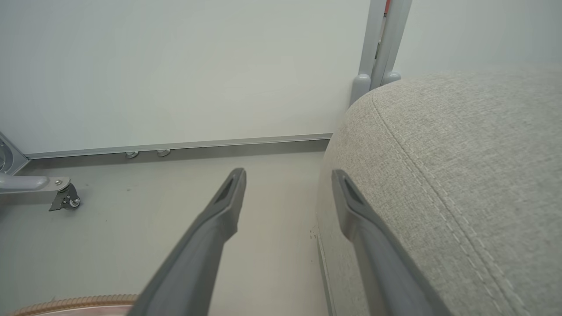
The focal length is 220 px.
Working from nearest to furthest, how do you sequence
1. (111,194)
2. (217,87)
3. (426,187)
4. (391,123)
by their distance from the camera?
(426,187)
(391,123)
(217,87)
(111,194)

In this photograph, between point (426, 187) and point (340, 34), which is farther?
point (340, 34)

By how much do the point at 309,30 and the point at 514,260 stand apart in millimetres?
474

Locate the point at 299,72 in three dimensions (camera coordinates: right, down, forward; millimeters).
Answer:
(40, -231, 483)

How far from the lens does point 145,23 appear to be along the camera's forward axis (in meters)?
0.405

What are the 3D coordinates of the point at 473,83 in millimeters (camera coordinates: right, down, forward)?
(169, -80, 181)

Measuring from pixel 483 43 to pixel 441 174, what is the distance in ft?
1.795

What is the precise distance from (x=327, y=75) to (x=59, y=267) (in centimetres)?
75.3

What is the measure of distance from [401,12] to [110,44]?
596 millimetres

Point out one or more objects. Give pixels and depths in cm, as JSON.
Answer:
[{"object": "metal post", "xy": [384, 45], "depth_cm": 45.0}, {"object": "caster leg", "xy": [62, 197], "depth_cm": 52.9}, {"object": "seat", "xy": [461, 153], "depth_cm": 13.5}]

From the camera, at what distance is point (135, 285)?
0.425 metres

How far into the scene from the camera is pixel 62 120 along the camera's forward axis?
1.771ft

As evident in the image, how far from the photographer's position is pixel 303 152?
26.84 inches

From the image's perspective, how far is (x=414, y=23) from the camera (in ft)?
1.381

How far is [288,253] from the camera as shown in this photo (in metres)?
0.461

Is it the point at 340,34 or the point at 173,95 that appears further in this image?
the point at 173,95

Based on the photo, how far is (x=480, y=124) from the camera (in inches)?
5.62

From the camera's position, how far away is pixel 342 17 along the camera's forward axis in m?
0.411
